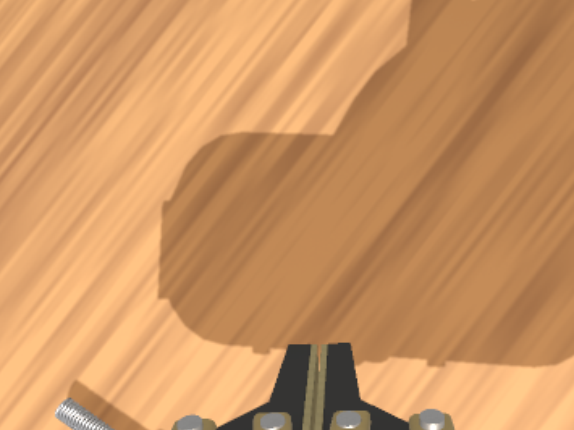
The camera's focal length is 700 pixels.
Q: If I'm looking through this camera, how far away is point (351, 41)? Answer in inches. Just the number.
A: 7.3
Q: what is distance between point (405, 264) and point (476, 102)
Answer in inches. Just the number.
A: 1.8
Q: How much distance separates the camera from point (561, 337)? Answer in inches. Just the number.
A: 6.5
